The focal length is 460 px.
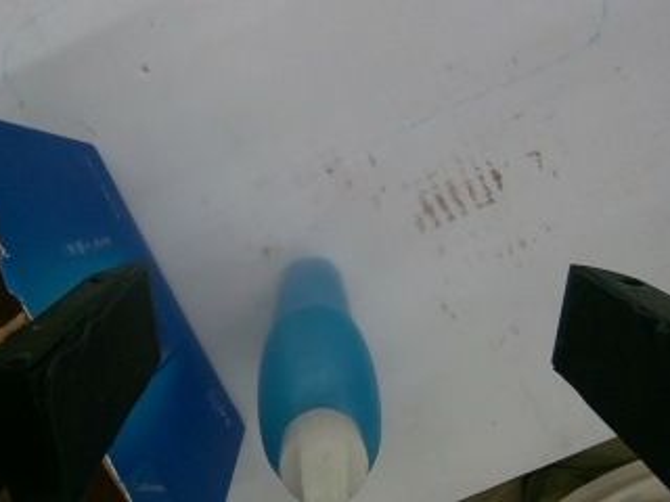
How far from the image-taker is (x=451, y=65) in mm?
333

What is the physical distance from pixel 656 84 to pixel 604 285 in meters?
0.347

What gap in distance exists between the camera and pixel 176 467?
0.234 m

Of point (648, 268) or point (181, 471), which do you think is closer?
point (181, 471)

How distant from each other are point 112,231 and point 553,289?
327 mm

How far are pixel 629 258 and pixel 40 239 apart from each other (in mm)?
401

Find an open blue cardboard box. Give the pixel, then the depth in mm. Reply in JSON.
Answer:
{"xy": [78, 252], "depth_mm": 230}

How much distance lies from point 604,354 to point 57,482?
9.2 cm

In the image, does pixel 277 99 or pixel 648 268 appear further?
pixel 648 268

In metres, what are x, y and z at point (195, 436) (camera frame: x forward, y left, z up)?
(0.271, 0.085, -0.113)

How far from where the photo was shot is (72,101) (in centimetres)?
31.4

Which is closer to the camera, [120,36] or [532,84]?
[120,36]

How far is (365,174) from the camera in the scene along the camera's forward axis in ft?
1.113

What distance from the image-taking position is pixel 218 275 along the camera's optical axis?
13.41 inches

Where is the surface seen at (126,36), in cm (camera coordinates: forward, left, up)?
(31.2, 14.7, 15.2)

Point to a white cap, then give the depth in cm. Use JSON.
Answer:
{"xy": [325, 454], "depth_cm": 16.0}

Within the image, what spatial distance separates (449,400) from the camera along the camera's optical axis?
0.372 m

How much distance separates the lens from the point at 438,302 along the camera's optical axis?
0.359 meters

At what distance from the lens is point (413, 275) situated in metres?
0.354
